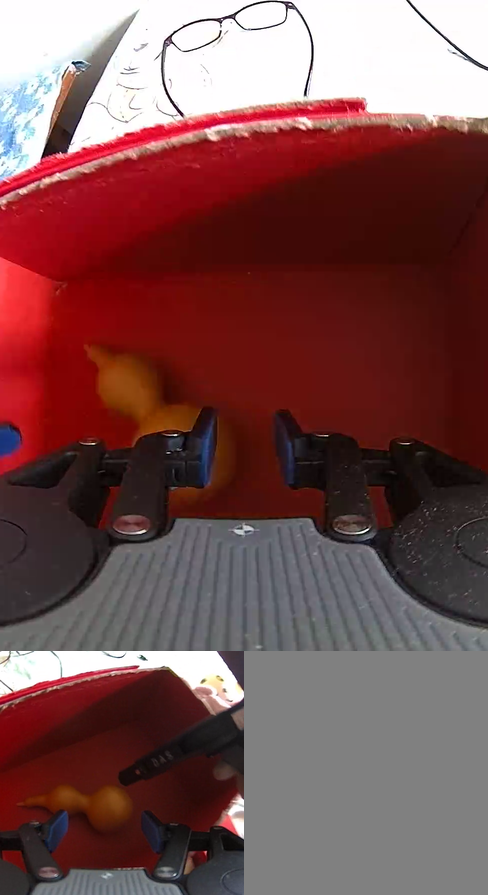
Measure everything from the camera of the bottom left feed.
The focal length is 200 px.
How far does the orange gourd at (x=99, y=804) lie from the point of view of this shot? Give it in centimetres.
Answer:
Around 22.4 centimetres.
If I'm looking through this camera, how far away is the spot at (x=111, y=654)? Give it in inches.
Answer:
Around 16.7 inches.
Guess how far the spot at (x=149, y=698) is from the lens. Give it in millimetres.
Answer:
Around 282 millimetres.
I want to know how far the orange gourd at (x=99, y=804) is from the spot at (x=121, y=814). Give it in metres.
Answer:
Around 0.027 metres.
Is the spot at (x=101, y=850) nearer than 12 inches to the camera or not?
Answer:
Yes.
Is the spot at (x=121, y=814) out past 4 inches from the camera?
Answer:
Yes.
